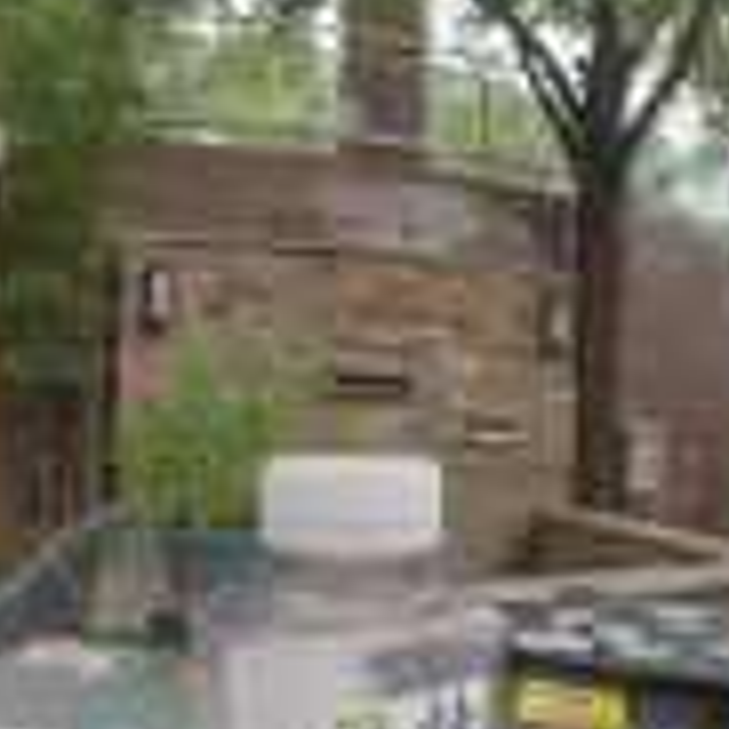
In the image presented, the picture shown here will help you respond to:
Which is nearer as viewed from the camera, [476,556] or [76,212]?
[76,212]

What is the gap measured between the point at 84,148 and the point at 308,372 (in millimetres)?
1565

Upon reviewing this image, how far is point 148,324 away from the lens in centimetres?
323.0

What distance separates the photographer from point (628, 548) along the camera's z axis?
302.6 centimetres

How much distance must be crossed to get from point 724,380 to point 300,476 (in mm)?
5054

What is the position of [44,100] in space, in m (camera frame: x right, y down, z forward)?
(-1.237, -1.130, 2.455)

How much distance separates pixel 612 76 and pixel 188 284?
9.304ft

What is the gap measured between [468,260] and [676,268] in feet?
5.278

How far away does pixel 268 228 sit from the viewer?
3.536 m

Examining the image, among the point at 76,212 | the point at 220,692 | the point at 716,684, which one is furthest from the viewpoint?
the point at 76,212

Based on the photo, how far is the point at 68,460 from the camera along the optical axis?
292.6 centimetres

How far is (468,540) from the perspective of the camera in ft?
12.220

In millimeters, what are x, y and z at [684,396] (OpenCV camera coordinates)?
(2132, 124, 4346)

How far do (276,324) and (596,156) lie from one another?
221.0cm

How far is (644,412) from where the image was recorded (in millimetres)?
4216

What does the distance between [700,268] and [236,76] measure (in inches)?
127.36

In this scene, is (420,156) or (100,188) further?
(420,156)

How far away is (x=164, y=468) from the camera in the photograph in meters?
0.540

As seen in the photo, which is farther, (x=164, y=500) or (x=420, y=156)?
(x=420, y=156)

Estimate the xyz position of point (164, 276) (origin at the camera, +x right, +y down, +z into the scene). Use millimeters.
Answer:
(-938, -449, 3237)

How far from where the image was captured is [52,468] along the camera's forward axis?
288.9 cm

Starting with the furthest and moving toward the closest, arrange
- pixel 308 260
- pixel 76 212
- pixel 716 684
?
pixel 308 260 → pixel 76 212 → pixel 716 684

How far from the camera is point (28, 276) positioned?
2.383 metres
